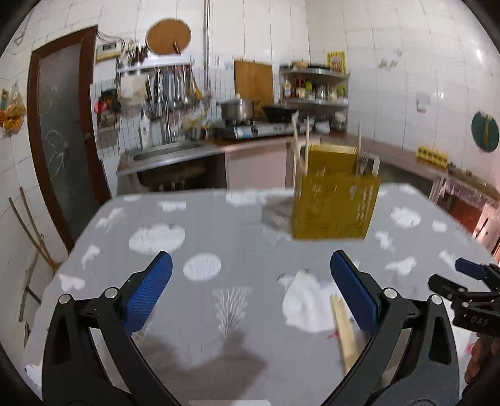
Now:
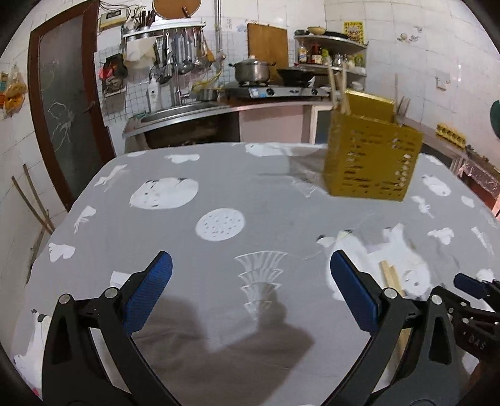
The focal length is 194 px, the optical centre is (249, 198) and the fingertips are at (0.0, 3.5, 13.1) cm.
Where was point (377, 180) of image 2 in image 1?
[338, 224]
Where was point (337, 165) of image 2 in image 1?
[299, 216]
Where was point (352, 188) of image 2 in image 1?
[314, 232]
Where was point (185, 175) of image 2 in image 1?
[174, 220]
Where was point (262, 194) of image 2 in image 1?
[237, 241]
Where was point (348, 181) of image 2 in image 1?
[310, 227]
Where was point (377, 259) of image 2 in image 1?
[328, 294]
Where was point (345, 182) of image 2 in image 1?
[307, 228]
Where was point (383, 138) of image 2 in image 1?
[340, 190]
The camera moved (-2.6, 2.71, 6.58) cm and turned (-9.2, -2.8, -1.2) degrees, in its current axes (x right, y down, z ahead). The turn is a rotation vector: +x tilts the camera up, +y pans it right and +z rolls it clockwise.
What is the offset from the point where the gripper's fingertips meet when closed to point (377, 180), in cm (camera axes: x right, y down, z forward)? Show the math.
Same point in image 1: (338, 224)
Lens distortion: too large to triangulate
Depth ≈ 25.6 cm
Right of the camera ≈ 20.2 cm
Down from the camera ≈ -2.9 cm
From the fingertips = (right, down, depth) − fingertips = (20.2, -2.9, 25.6) − (0.0, 3.5, 13.1) = (20.2, -6.4, 12.5) cm
Between the fingers? no
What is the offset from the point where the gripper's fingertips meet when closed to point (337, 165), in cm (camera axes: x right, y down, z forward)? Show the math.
Same point in image 1: (299, 216)
Lens distortion: too large to triangulate
Depth ≈ 25.7 cm
Right of the camera ≈ 12.7 cm
Down from the camera ≈ -4.8 cm
From the fingertips = (right, down, depth) − fingertips = (12.7, -4.8, 25.7) − (0.0, 3.5, 13.1) = (12.7, -8.3, 12.6) cm
Between the fingers? no
